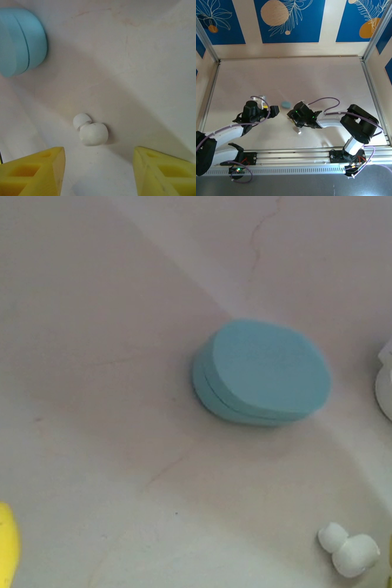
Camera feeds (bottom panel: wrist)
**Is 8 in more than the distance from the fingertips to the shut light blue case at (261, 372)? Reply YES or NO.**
YES

